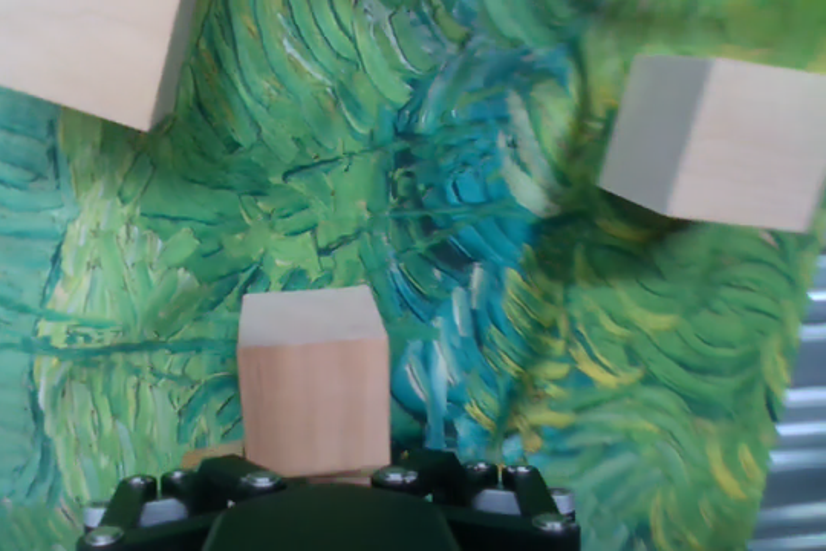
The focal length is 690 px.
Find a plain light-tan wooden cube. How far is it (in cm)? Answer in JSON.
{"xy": [715, 159], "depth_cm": 25.5}
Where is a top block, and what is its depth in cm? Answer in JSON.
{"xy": [89, 54], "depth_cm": 21.8}
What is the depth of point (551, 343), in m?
0.338
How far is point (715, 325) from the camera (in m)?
0.347
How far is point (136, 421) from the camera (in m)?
0.329
